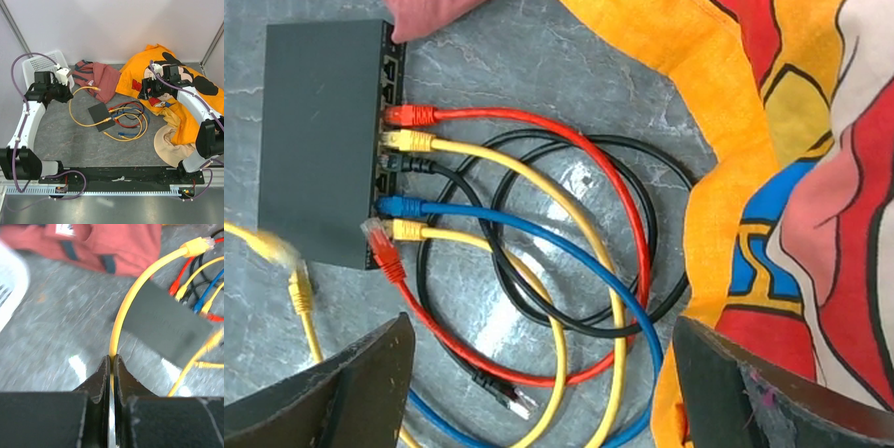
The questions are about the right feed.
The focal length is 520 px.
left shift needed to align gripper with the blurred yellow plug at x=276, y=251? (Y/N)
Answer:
Y
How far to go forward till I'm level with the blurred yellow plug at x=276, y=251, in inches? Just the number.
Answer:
6.3
